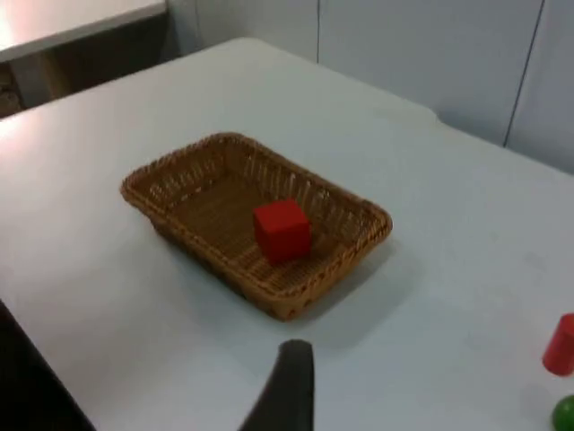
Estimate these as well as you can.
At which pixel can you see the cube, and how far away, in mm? <282, 230>, 578 millimeters
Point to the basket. <171, 162>
